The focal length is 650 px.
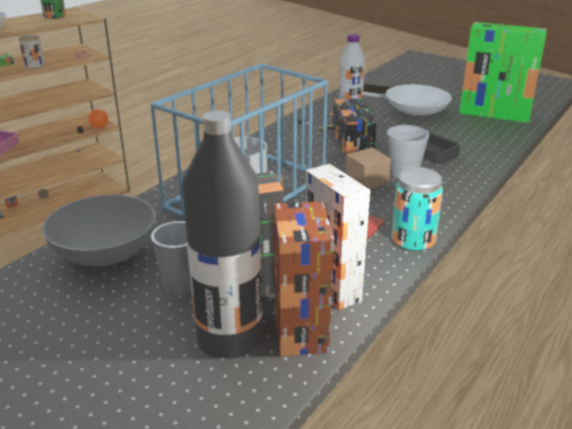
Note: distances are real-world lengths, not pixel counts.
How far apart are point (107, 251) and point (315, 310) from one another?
33.7 centimetres

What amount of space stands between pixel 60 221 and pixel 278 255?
1.471 feet

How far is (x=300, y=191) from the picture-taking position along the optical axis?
121.0 centimetres

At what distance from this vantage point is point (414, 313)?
2177 millimetres

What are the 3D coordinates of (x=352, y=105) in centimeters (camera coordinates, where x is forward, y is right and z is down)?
(140.1, 14.5, -23.5)

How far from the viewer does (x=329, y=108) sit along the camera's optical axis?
1593 mm

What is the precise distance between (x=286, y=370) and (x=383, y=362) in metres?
1.226

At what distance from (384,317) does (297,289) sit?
18.4 cm

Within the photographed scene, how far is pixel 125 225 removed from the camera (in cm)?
108.5

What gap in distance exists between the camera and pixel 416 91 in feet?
5.358

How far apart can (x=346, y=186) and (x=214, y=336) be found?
0.255 m

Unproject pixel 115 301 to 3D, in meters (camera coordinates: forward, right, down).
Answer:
(0.936, -0.241, 0.123)

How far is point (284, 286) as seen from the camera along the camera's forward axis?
0.778 metres

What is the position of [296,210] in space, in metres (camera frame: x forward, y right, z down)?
(0.809, 0.013, -0.004)

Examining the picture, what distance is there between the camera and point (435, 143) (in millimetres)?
1395

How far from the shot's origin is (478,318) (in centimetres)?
215.1

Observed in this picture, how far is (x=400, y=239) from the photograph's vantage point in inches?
40.94
